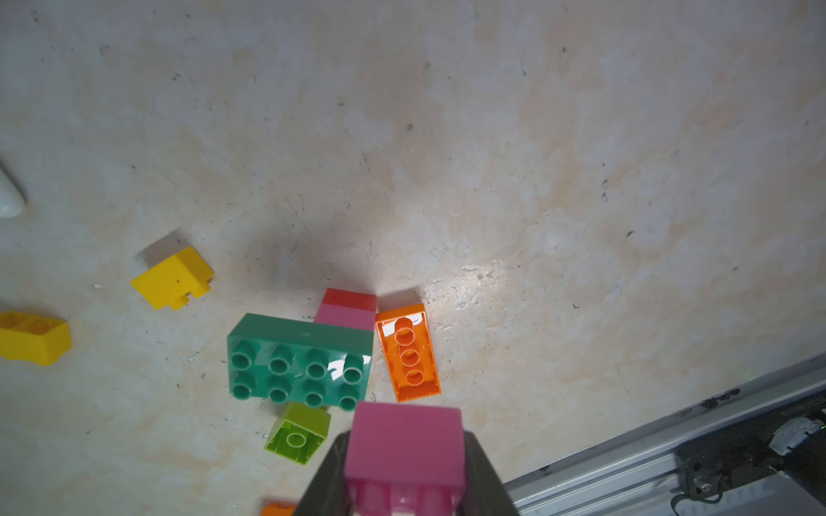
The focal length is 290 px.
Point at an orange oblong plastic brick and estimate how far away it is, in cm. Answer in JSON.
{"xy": [402, 328], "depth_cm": 18.0}
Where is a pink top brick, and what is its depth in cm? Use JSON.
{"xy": [405, 448], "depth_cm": 7.5}
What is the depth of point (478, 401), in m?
0.225
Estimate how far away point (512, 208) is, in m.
0.170
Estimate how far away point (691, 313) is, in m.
0.205
